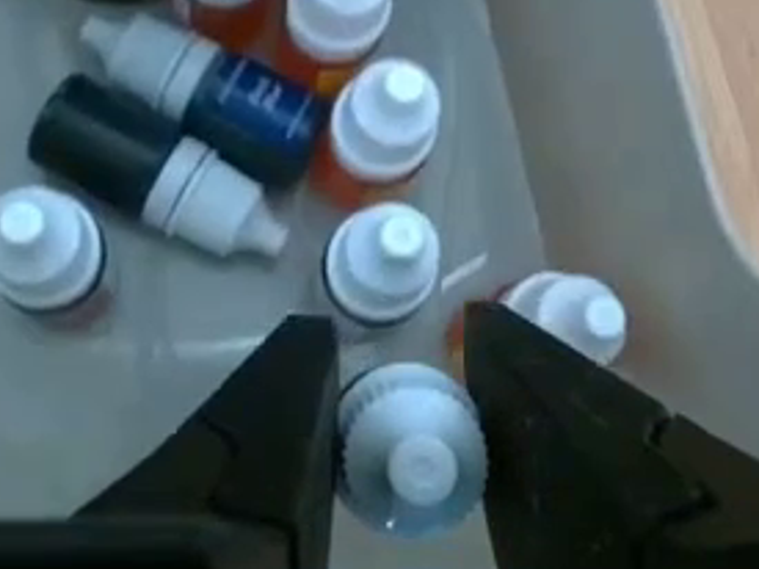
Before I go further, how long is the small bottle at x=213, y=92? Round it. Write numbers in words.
Five centimetres
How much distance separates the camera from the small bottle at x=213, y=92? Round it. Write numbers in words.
Sixteen centimetres
